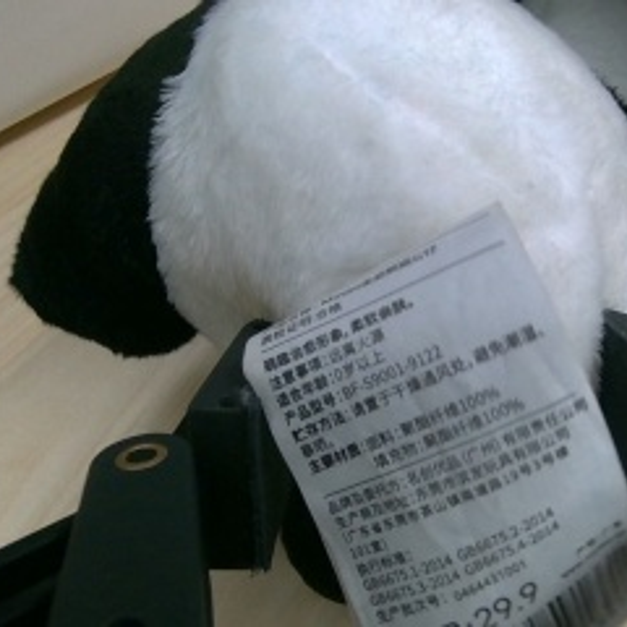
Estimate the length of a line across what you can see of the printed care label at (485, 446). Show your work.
True size ≈ 3.8 cm
Endpoints: (319, 522), (595, 397)
Size in pixels = √((595 - 319)² + (522 - 397)²) = 303 px
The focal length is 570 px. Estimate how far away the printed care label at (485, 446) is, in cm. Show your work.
Depth = focal length × true size / size in pixels = 570 × 3.8 / 303 = 7.1 cm
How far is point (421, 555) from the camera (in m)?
0.072
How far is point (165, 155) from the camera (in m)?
0.111
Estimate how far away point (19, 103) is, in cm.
22.6
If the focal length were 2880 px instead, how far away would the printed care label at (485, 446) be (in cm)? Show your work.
Depth = focal length × true size / size in pixels = 2880 × 3.8 / 303 = 36.1 cm
